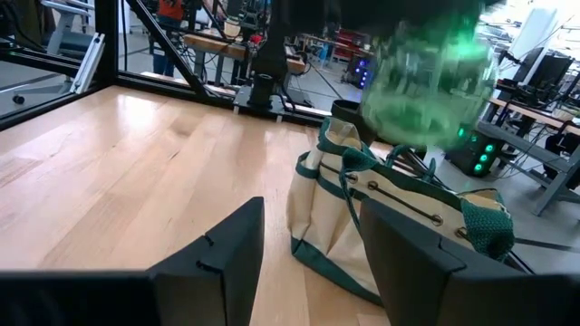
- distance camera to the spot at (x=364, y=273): 282 mm
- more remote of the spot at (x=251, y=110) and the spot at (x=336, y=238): The spot at (x=251, y=110)
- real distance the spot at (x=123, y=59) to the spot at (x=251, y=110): 340 mm
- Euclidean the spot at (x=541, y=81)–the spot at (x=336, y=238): 4396 mm
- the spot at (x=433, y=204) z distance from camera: 238 mm
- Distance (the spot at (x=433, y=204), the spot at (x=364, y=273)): 96 mm
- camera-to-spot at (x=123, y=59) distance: 717 mm
